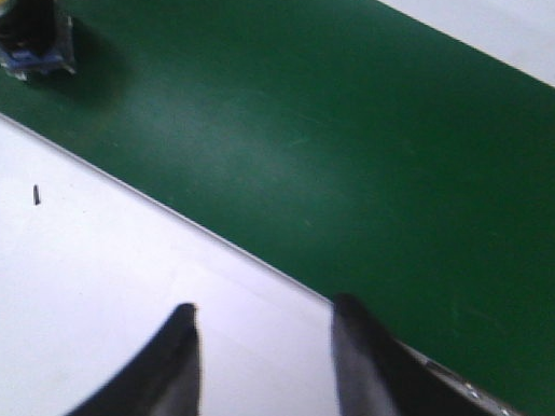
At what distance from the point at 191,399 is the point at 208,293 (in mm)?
222

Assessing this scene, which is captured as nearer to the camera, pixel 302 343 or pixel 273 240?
pixel 273 240

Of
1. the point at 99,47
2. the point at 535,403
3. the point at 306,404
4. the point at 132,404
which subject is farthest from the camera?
the point at 306,404

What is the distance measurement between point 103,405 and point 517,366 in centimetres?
23.1

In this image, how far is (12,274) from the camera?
32.6cm

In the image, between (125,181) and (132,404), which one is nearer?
(132,404)

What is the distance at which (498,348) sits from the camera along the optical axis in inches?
10.11

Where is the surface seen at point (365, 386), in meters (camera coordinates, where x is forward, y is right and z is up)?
(0.093, 0.015, -0.031)

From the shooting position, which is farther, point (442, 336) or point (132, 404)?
point (442, 336)

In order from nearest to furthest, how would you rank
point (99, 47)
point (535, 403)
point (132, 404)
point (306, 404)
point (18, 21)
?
point (132, 404)
point (18, 21)
point (535, 403)
point (99, 47)
point (306, 404)

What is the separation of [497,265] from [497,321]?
2.6 cm

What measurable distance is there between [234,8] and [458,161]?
141 millimetres

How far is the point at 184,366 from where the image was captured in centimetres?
9.9

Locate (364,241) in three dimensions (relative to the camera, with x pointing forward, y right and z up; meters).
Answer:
(0.263, 0.043, -0.017)

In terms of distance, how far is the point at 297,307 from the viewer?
327 millimetres

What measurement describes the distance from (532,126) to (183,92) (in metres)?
0.178

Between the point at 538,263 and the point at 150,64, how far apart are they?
218 mm

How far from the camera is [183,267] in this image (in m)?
0.329

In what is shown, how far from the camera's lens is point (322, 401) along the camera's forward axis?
318 millimetres

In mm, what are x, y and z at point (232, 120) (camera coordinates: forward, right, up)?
(271, -23, 45)

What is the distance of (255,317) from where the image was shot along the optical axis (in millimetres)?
325

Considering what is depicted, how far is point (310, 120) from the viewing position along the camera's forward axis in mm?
272

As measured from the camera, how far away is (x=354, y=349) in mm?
100
